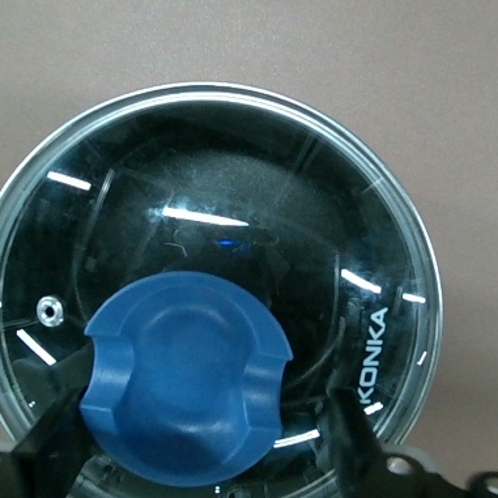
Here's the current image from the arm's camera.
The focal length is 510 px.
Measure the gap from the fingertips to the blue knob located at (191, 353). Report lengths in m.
About 0.036 meters from the blue knob located at (191, 353).

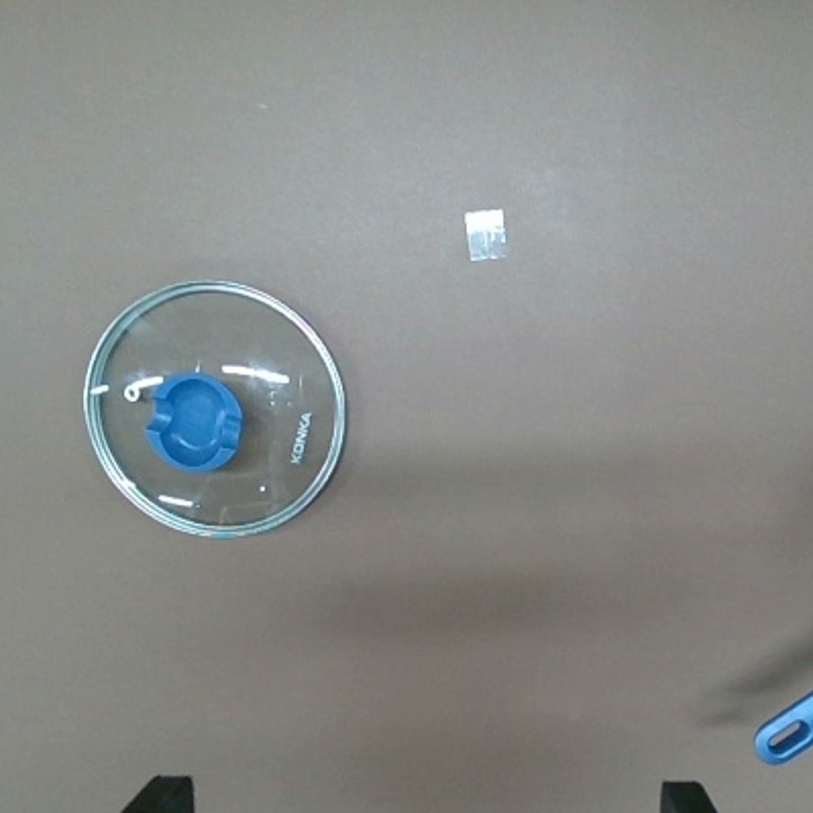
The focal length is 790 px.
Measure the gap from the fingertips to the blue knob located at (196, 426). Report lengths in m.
About 0.382 meters from the blue knob located at (196, 426).

